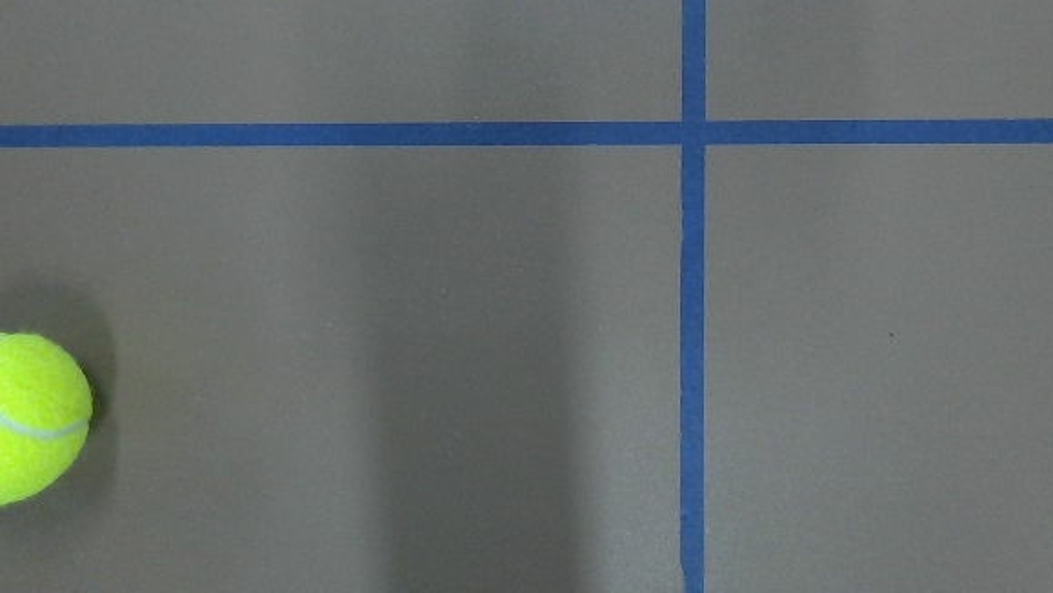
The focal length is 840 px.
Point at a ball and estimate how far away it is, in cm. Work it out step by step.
Pixel: (46, 399)
Endpoints: (46, 339), (46, 486)
Span in pixels = 486 - 339 = 147 px
Actual span ~ 5.8 cm
Distance = focal length * actual span / span in pixels = 840 * 5.8 / 147 = 33.1 cm
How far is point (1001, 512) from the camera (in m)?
0.345
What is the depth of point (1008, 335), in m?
0.346
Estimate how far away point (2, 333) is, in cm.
37.6
